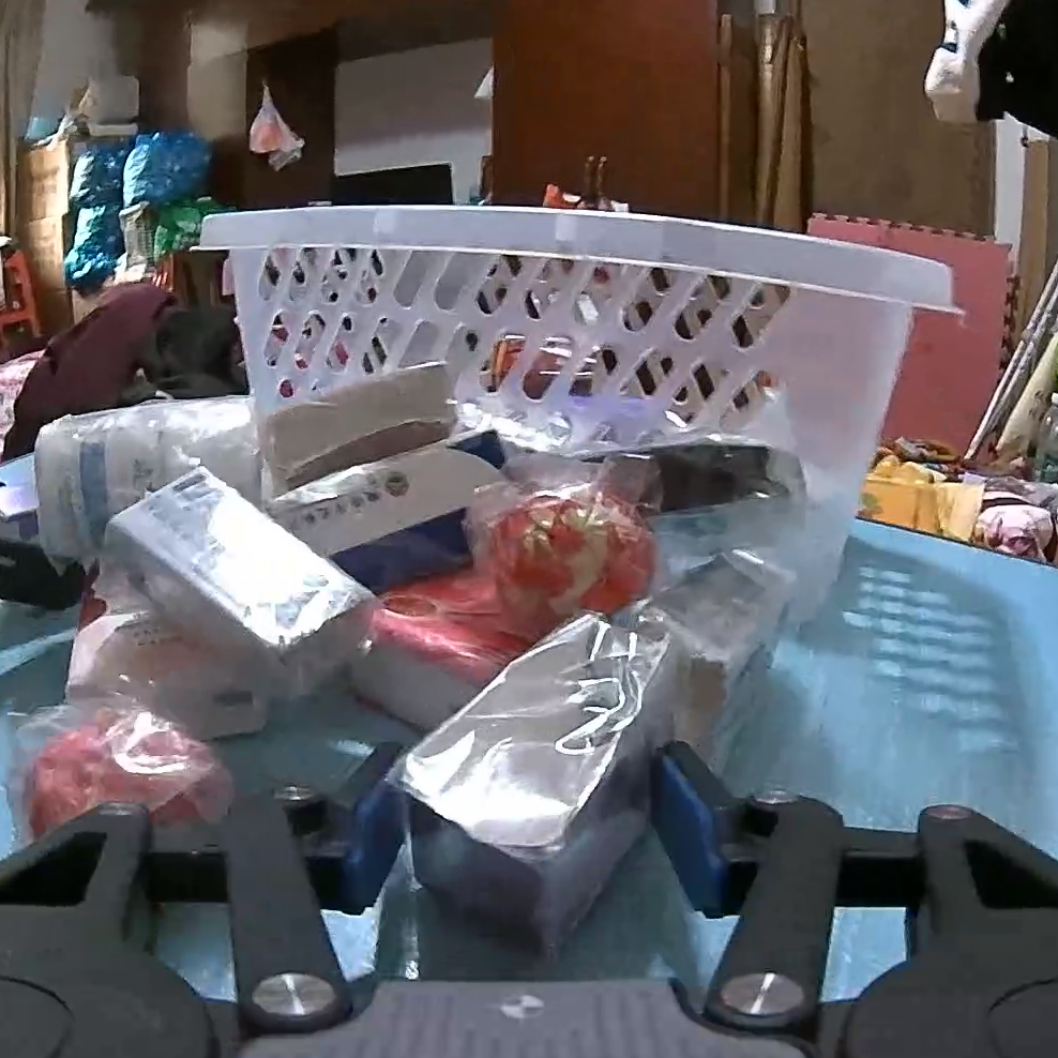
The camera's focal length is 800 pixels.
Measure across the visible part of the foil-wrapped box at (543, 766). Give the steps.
Physical size ≈ 5.6 cm
Edge pixels: (450, 901), (637, 633)
Apparent size = √((637 - 450)² + (901 - 633)²) = 327 px
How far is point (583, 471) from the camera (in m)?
0.20
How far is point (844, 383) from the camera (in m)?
0.22
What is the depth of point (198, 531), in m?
0.18
